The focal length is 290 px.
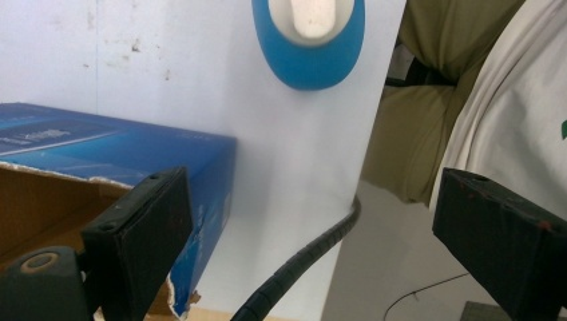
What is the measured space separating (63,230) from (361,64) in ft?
1.096

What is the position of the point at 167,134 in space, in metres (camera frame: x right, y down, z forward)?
(-0.115, -0.026, 0.290)

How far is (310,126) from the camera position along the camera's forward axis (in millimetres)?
318

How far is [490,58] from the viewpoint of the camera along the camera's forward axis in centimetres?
36.0

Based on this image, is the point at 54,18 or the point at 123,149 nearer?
the point at 123,149

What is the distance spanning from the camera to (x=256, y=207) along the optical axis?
347 mm

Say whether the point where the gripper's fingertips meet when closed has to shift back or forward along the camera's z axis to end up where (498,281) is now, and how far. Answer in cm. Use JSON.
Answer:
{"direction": "back", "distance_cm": 4.1}

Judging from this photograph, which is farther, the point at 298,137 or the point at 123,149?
the point at 298,137

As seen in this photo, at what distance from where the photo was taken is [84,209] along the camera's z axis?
31.2cm

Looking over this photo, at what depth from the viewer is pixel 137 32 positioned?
11.88 inches

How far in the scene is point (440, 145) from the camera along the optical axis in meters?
0.405

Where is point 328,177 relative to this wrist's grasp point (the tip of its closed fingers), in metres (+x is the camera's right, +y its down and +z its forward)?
(0.042, 0.013, 0.220)

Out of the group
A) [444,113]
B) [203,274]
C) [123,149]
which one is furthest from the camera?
[444,113]

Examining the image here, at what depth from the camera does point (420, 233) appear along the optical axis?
1.047 m

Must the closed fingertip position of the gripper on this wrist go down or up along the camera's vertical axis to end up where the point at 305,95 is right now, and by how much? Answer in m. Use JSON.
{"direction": "up", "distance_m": 0.076}

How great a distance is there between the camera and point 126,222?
6.5 centimetres

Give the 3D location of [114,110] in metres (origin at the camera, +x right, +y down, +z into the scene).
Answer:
(-0.189, -0.056, 0.324)

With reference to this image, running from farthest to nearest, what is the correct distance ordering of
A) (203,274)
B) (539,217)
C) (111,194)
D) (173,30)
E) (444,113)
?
(444,113) > (203,274) > (111,194) > (173,30) > (539,217)

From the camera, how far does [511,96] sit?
1.099ft

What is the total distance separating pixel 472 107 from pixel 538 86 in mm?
68

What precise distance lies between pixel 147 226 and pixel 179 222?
0.019m

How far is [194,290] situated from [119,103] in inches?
8.90

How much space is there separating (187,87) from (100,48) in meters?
0.101

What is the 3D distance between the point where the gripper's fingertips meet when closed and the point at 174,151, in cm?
16.2

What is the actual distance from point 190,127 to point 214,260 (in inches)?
6.74

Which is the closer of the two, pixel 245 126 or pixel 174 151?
pixel 174 151

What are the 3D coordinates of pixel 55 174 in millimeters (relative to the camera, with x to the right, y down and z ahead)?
(-130, 8, 164)
